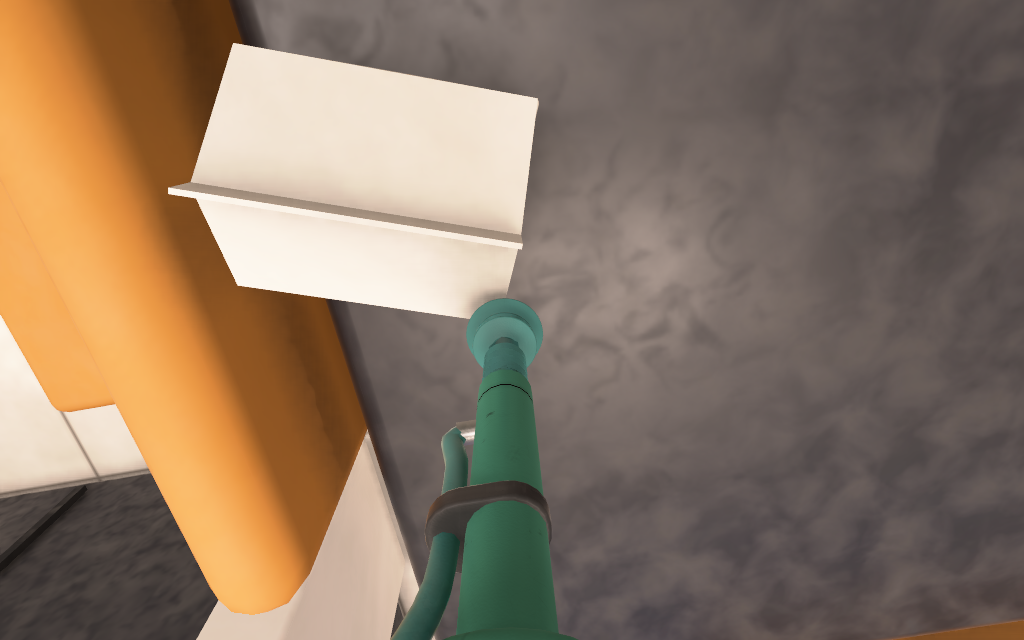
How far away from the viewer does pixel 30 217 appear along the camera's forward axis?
0.229 meters

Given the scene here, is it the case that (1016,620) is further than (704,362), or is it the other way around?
(1016,620)

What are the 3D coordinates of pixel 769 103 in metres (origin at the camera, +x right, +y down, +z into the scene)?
(0.145, -0.122, 0.303)

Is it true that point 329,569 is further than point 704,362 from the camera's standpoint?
Yes

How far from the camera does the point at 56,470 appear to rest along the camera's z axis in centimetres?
127.3

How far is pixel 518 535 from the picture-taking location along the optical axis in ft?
0.344

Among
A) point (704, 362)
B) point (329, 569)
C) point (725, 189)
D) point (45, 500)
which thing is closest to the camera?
point (725, 189)

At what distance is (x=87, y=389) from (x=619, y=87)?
2.374ft

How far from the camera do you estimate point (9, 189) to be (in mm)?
226

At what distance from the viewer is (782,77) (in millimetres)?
298

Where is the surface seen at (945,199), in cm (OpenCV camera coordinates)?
(26.2, -7.3, 32.6)

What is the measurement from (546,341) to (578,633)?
27.0 centimetres

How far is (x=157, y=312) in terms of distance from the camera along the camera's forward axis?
0.253 metres

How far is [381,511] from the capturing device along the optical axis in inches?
50.38

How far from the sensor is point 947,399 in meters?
0.378

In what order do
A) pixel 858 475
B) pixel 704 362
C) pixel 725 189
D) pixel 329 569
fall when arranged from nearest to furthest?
pixel 725 189 < pixel 704 362 < pixel 858 475 < pixel 329 569

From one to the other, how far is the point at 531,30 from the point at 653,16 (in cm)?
6.5

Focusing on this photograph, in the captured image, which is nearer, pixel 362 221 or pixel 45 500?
pixel 362 221

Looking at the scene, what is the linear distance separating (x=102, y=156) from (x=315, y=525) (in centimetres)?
24.2

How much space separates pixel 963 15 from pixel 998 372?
0.770 ft

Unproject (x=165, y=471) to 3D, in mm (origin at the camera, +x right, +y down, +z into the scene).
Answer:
(-178, 78, 277)

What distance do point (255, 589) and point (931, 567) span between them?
505 millimetres

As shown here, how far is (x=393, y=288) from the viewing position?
0.232 metres
